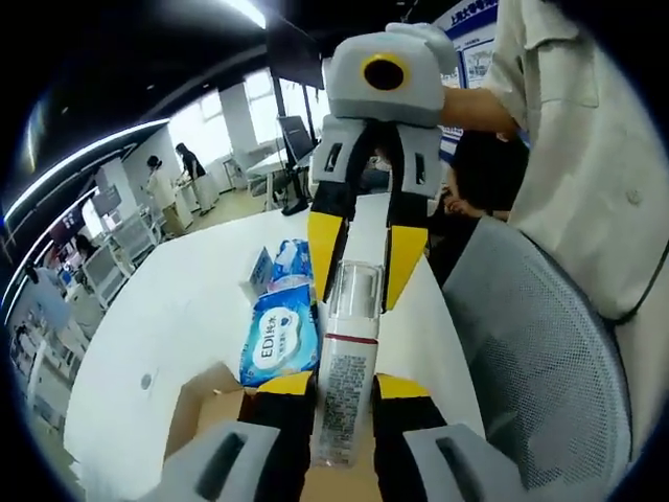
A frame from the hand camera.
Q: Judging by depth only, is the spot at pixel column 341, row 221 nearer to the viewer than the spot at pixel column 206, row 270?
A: yes
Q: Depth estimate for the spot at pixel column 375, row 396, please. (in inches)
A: 3.7
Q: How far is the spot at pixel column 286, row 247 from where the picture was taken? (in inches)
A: 17.5
